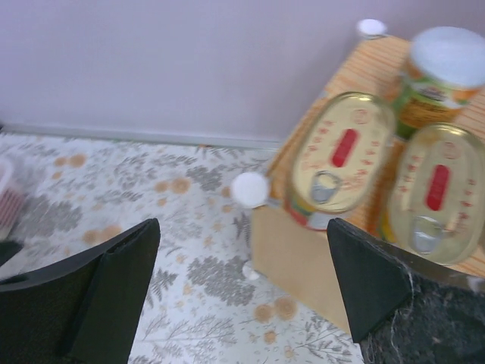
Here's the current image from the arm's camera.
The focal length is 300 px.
the small can at pixel <339, 158> along-axis offset from fingertips	10 cm
lateral move to align with the small can at pixel <339, 158>	right by 8 cm
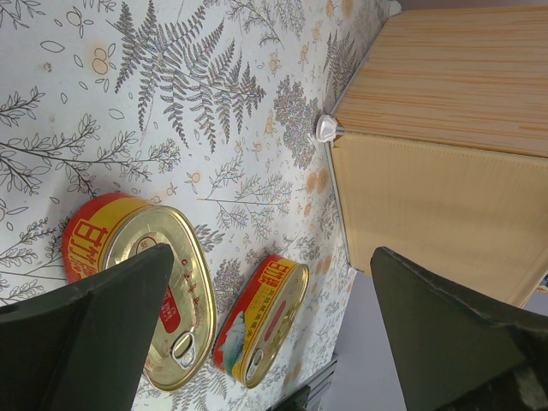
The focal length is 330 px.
the fern-print cloth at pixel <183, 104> along-axis offset from fingertips	13 cm
lateral move to align with the small can at pixel <253, 333>	left by 2 cm
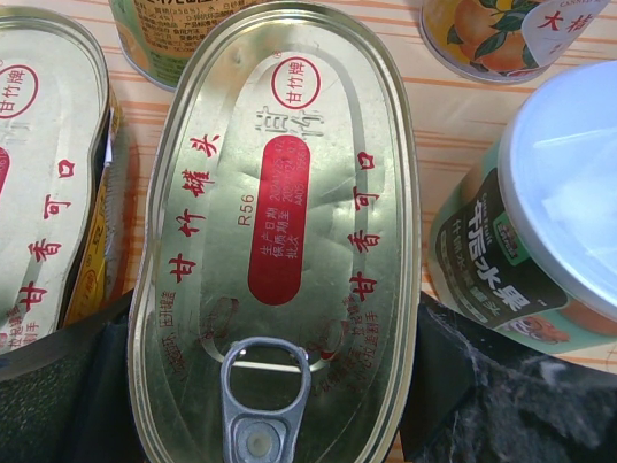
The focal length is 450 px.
the small can at pixel <506, 7> along-axis offset from fingertips	8 cm
lateral move to align with the small can at pixel <506, 7>	right by 8 cm
